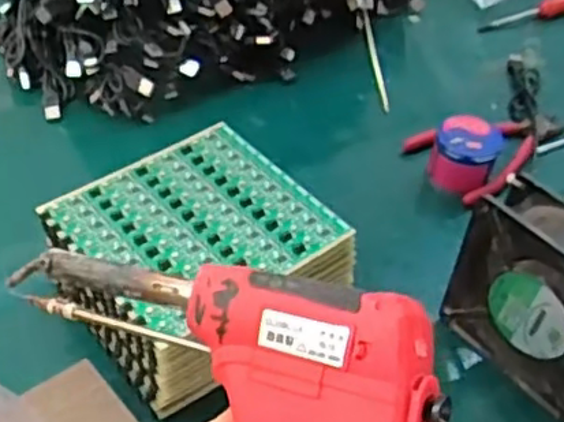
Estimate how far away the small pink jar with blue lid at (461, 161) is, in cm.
63.5
